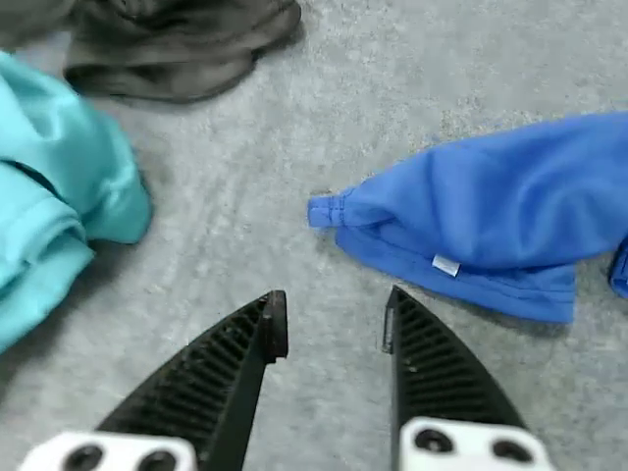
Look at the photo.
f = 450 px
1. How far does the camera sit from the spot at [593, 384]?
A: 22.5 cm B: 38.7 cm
A
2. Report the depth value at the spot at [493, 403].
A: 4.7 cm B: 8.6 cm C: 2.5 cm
B
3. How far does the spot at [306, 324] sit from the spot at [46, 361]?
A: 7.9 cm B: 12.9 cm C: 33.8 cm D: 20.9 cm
B
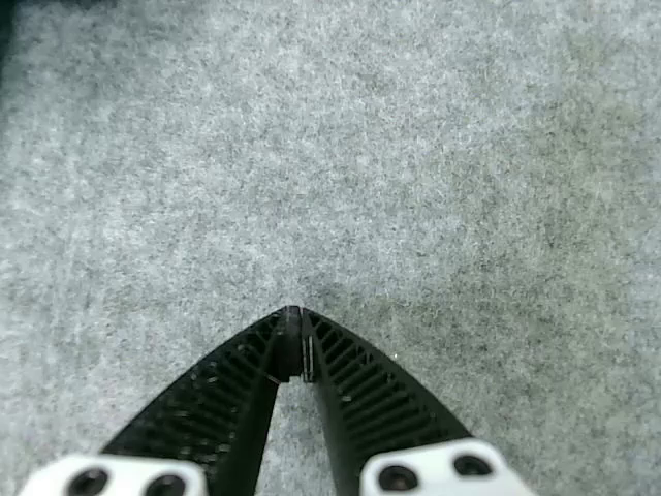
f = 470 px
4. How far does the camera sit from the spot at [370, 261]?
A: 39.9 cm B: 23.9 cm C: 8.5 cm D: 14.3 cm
D
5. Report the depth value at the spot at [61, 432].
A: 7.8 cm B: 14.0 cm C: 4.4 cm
B
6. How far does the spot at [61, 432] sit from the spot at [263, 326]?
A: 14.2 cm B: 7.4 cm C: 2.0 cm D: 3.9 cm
B
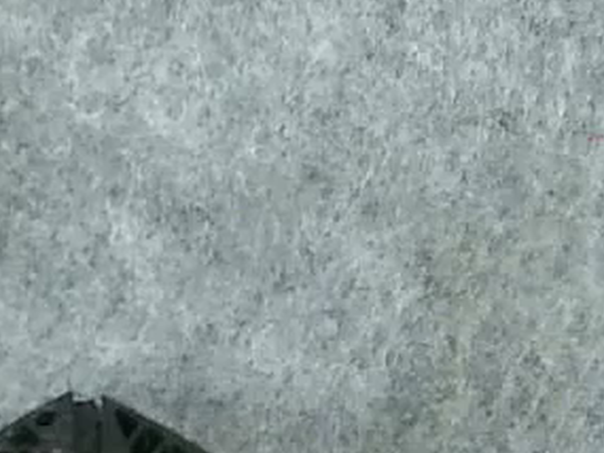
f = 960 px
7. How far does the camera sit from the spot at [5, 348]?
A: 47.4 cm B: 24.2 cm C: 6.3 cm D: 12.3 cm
D
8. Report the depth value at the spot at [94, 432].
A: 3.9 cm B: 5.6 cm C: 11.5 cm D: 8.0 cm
C
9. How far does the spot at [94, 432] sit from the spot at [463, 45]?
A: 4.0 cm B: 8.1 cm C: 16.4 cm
B
